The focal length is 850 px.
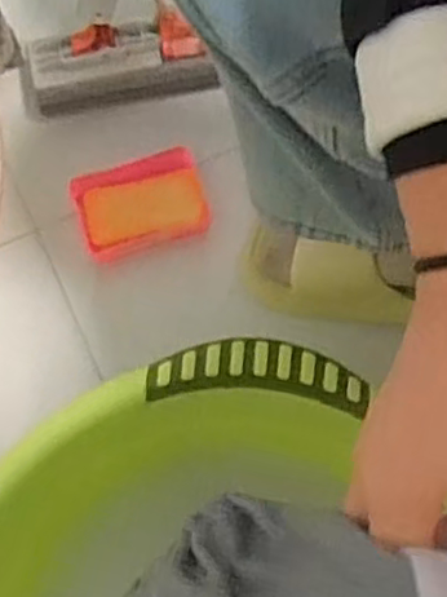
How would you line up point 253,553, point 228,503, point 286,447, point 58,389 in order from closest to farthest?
point 253,553 → point 228,503 → point 286,447 → point 58,389

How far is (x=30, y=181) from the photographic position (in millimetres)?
783

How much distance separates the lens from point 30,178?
78.4 centimetres

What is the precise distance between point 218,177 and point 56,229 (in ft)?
0.54

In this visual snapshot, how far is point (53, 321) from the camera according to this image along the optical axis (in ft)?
2.52

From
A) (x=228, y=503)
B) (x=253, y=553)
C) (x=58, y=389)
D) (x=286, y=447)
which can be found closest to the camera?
(x=253, y=553)

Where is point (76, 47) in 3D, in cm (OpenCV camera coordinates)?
(-13.2, -22.5, 78.0)

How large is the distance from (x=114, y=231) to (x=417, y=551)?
516 millimetres

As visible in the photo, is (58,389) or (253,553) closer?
(253,553)

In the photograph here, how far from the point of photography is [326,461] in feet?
2.17

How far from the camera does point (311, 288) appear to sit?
72.5cm

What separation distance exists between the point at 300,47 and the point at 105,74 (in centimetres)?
43.3

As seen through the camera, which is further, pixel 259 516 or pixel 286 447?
pixel 286 447

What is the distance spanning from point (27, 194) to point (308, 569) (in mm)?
544

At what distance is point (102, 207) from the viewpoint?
0.76m

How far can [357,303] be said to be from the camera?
0.73 metres

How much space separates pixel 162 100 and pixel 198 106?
0.03 metres

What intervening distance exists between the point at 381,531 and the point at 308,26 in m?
0.22

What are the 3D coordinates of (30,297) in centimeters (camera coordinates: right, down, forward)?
(-17.2, 0.0, 76.3)

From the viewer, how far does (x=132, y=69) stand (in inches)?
30.74

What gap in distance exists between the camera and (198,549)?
38.8 cm

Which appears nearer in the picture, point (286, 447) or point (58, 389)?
point (286, 447)

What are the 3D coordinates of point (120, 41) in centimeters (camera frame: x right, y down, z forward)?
(-9.3, -23.1, 78.6)
